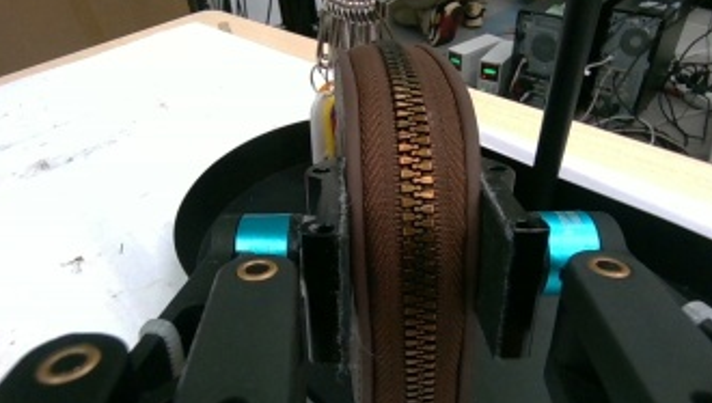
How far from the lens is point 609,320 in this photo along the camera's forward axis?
0.06 m

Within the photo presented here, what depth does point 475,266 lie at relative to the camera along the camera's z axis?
0.10 meters

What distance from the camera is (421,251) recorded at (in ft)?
0.30

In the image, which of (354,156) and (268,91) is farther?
(268,91)

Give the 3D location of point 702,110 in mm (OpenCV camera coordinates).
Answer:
(1097, -287, 1459)

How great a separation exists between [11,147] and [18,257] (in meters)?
0.14

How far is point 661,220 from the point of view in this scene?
192 mm

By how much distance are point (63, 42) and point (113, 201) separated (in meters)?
1.60

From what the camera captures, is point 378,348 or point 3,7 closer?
point 378,348

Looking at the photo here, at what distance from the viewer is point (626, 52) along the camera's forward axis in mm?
1370

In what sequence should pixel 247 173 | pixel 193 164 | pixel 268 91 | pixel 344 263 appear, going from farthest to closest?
pixel 268 91
pixel 193 164
pixel 247 173
pixel 344 263

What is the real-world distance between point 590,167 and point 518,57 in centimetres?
128.6

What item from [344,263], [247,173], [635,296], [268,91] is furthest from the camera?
[268,91]

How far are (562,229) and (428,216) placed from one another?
25mm

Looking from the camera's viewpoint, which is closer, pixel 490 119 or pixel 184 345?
pixel 184 345

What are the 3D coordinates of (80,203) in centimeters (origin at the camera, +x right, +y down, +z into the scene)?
(-16.9, 0.2, 29.2)

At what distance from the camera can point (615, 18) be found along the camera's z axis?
1.36 m

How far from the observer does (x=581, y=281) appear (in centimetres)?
7.0

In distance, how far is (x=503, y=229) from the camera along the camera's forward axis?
0.275 ft

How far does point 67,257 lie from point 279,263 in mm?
228

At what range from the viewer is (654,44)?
1316 millimetres

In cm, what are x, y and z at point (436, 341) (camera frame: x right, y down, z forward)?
(1.7, 3.0, 9.7)
